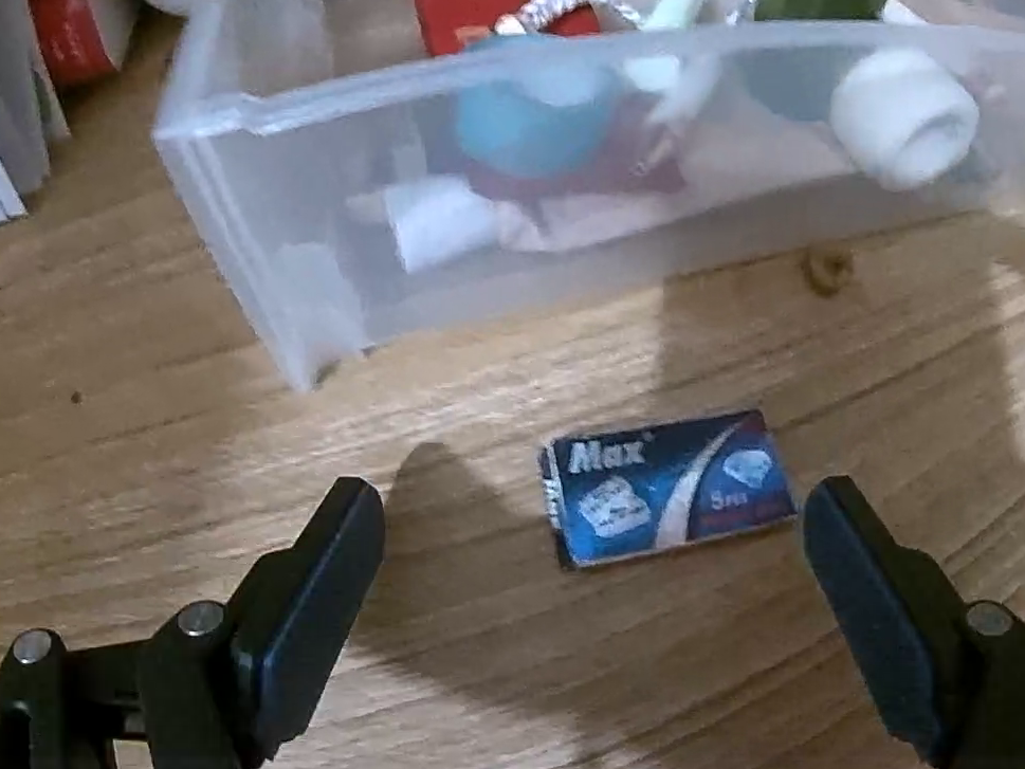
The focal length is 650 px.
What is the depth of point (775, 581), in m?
0.12
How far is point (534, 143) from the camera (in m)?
0.11
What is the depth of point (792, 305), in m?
0.17
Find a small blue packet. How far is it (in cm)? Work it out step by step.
Position in the image: (627, 493)
Endpoints: (547, 509), (778, 458)
Apparent span = √((778 - 547)² + (509 - 458)²) = 237 px
True span ≈ 5.0 cm
Distance from the camera = focal length · true span / apparent span = 650 · 5.0 / 237 = 13.7 cm
